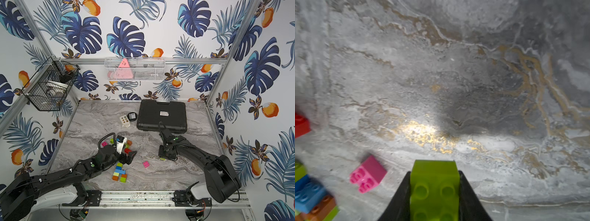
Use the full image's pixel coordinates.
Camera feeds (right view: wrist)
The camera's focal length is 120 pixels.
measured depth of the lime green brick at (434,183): 7.8 cm
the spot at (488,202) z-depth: 15.0 cm
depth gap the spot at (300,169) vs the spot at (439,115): 7.3 cm
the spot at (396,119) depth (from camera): 13.6 cm
